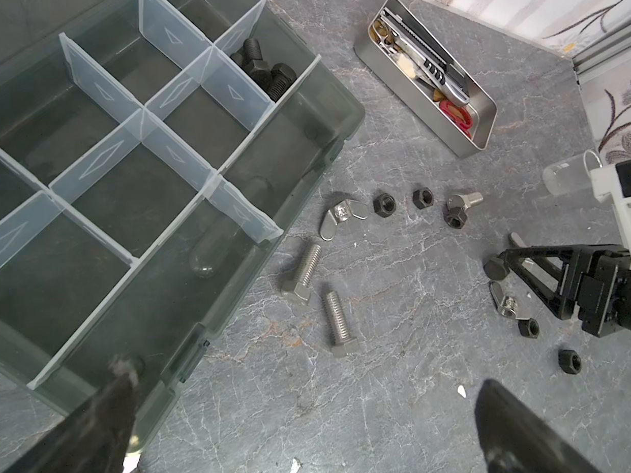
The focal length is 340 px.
Relative to the jaws and in their own frame, the grey organizer box at [37, 160] is 7.3 inches left, 0.1 inches up and 6.5 inches forward.
